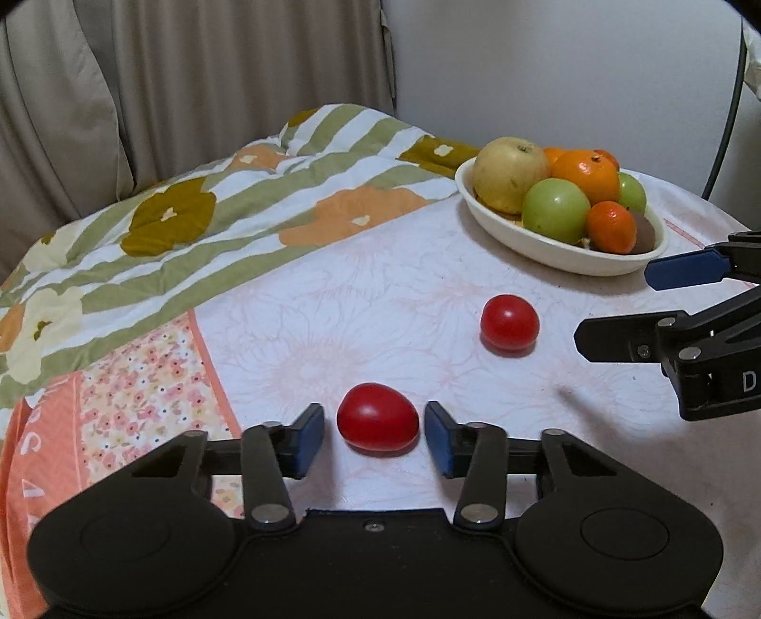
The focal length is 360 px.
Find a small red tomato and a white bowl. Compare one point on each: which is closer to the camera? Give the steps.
Small red tomato: pixel (376, 417), depth ~ 13.8 cm
White bowl: pixel (571, 258), depth ~ 20.6 cm
Depths: 13.8 < 20.6
Answer: small red tomato
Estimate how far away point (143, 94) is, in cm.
74.1
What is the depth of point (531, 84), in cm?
75.6
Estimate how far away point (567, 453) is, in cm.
8.6
